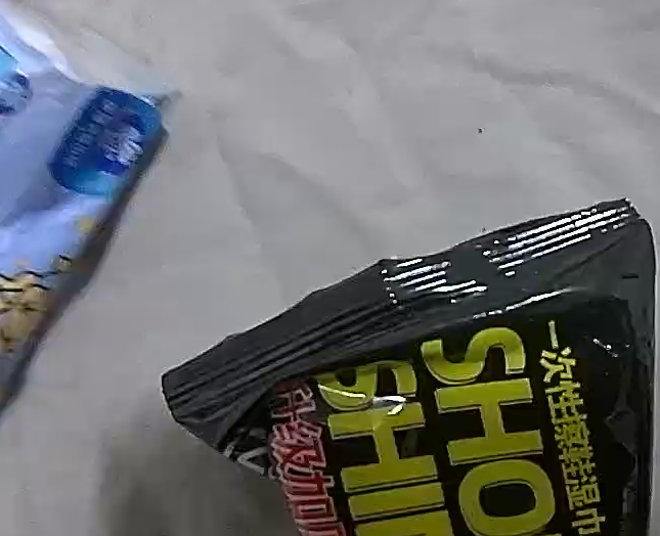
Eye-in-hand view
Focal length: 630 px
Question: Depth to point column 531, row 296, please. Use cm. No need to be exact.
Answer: The distance from the camera to point column 531, row 296 is 8 centimetres.

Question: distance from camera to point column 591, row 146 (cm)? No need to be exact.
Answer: Measured from the camera, point column 591, row 146 is 8 centimetres away.

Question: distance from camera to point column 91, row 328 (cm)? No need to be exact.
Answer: The z-distance from the camera to point column 91, row 328 is 10 centimetres.

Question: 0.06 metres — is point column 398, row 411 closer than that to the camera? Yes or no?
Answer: No

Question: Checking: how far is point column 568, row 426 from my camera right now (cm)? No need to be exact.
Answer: The z-distance from the camera to point column 568, row 426 is 8 centimetres.

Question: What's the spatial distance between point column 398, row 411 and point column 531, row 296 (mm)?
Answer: As the crow flies, point column 398, row 411 to point column 531, row 296 is 23 millimetres.

